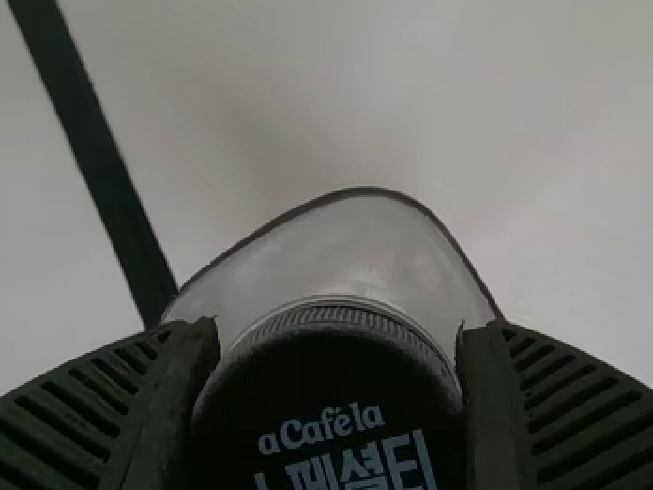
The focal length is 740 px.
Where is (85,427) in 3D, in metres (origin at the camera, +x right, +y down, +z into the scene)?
(-0.030, 0.023, 0.093)

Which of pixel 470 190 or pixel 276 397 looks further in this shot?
pixel 470 190

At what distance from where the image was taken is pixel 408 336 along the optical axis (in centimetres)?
9.9

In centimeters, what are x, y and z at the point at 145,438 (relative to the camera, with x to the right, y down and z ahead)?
(-2.2, 2.4, 9.1)

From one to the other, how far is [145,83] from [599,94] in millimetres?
190

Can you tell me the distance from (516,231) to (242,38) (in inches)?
5.50

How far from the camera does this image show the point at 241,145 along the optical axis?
31.5 centimetres

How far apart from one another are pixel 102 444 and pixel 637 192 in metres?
0.27

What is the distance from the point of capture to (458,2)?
0.31m

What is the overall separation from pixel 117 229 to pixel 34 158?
0.05 m

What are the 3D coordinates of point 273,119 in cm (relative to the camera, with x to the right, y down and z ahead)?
(-2.2, -5.2, 31.5)

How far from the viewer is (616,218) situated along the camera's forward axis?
0.30 m

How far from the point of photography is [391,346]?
3.82 inches

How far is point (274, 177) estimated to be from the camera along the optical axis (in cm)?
31.4

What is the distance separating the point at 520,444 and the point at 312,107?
244 millimetres

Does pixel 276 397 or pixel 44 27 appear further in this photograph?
pixel 44 27

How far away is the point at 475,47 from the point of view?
1.012 ft

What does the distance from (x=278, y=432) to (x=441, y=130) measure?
0.23m

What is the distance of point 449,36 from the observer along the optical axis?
0.31m

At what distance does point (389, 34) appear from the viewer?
0.31 meters

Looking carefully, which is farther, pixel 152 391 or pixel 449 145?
pixel 449 145
